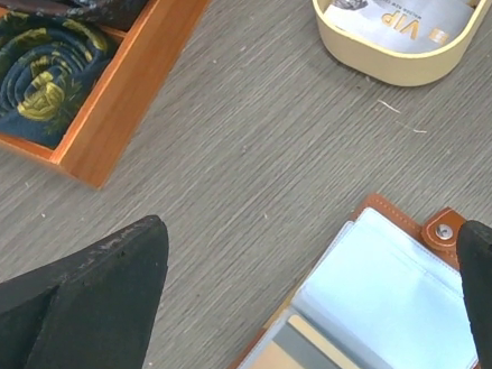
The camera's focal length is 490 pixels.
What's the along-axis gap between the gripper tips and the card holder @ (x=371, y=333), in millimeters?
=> 18 mm ahead.
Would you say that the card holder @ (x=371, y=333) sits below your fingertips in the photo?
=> Yes.
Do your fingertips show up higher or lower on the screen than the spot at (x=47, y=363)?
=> The fingertips are higher in the image.
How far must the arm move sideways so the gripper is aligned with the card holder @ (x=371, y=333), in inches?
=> It's 1.2 in right.
